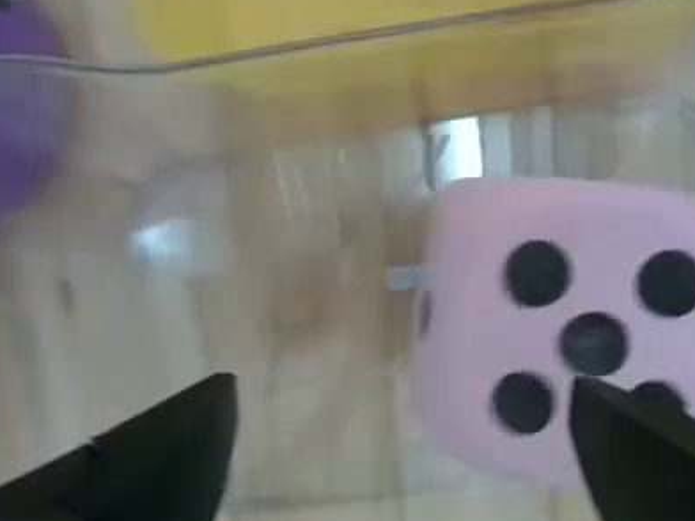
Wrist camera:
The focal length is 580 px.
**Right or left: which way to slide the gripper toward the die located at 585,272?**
right

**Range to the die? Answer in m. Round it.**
0.14 m

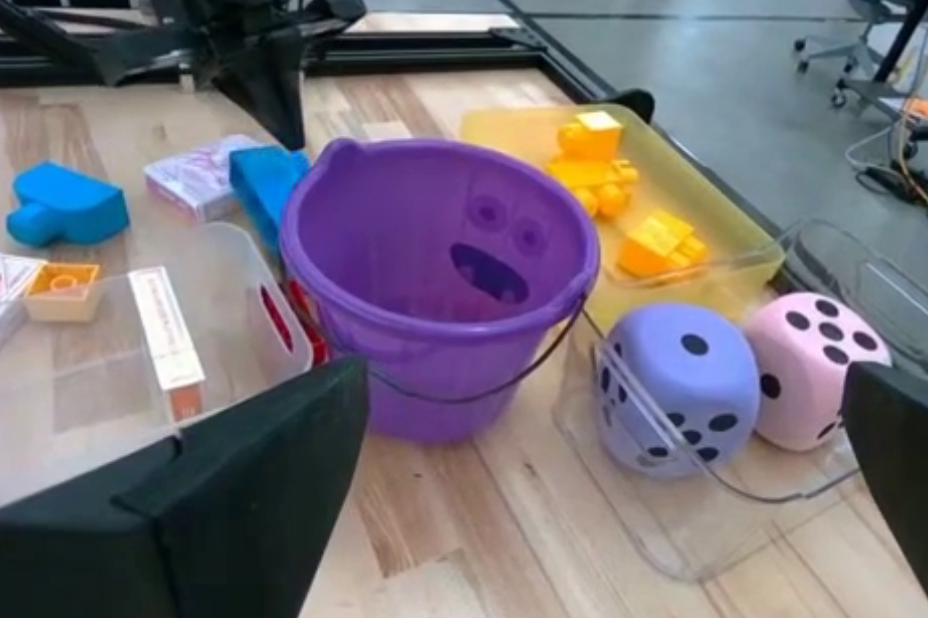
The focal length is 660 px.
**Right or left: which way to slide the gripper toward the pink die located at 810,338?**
right

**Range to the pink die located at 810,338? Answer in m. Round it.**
0.42 m

